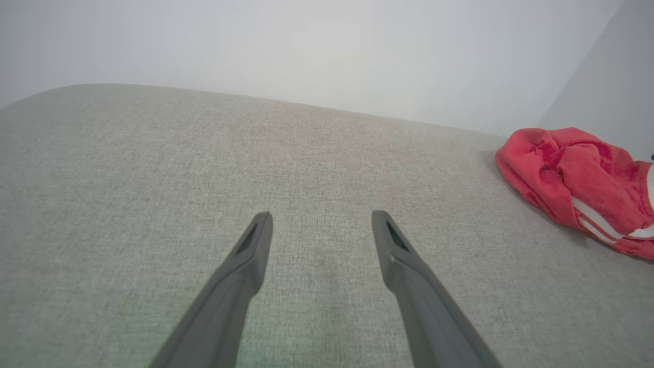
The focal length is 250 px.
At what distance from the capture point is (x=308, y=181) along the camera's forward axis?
0.22 meters

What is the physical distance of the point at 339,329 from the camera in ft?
0.44

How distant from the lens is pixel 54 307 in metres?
0.12

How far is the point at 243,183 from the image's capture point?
204mm

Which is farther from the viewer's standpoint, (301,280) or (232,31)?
(232,31)

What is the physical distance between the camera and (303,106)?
0.36 m

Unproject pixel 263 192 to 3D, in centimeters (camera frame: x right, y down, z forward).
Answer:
(-4.9, 1.2, 19.9)

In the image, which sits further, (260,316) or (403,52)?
(403,52)

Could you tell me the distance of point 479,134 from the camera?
0.38 meters

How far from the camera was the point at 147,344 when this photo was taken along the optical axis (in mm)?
117

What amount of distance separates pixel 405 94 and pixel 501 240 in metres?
0.40

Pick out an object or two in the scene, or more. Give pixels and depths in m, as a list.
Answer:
- pale wall (306, 45): 0.452 m
- garment (567, 174): 0.223 m

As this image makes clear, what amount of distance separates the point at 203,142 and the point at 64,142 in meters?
0.12

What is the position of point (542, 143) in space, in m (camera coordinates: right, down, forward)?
(0.236, -0.037, 0.265)

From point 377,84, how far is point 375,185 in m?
0.35

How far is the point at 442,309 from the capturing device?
2.44 inches

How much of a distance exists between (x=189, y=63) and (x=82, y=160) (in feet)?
1.03

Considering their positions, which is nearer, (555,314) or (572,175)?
(555,314)
